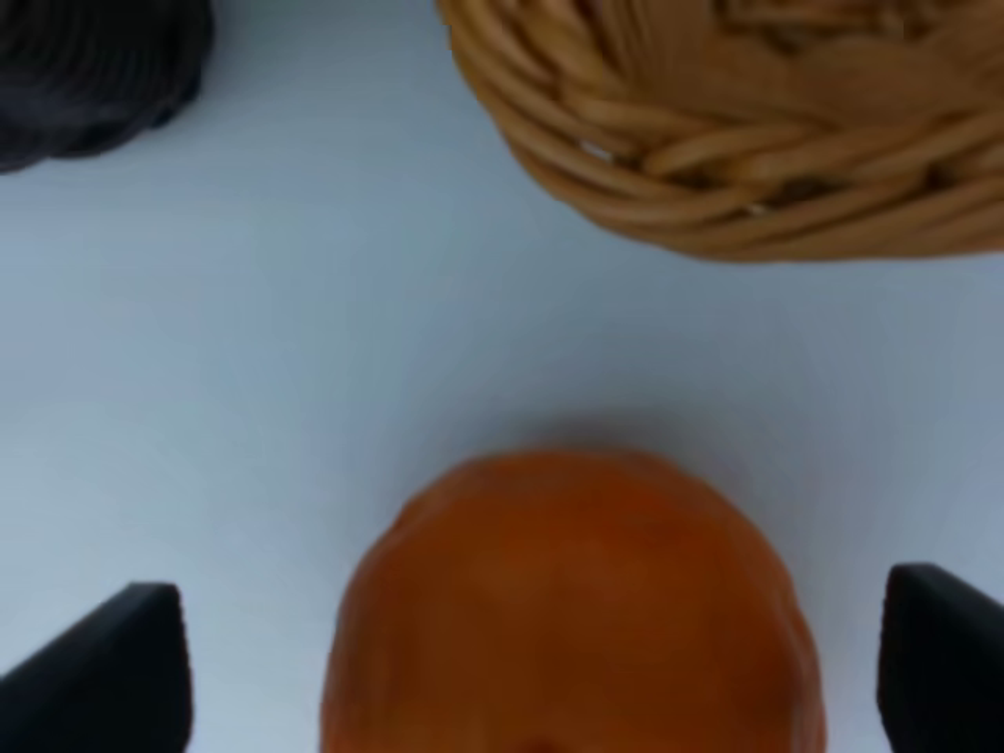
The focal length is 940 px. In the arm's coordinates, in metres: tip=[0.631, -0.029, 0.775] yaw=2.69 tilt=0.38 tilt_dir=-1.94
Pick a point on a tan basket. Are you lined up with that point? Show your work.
Tan basket: at (678, 140)
Where the gripper would land: (536, 625)
Offset right in the picture ≈ 0.018 m
Offset up in the picture ≈ 0.060 m
Picture right, in the arm's axes = (cos(yaw), sin(yaw)) = (cos(2.69), sin(2.69)) = (-0.900, 0.436)
Picture up, in the arm's axes = (-sin(yaw), cos(yaw)) = (-0.436, -0.900)
Move = offset right × picture right + offset up × picture up = 0.018 × (-0.900, 0.436) + 0.060 × (-0.436, -0.900) = (-0.042, -0.046) m
Goal = tip + move = (0.631, -0.029) + (-0.042, -0.046) = (0.589, -0.075) m
Length of the move = √((-0.042)² + (-0.046)²) = 0.062 m
Lined up (within 0.02 m)? 0.062 ≥ 0.02, so no
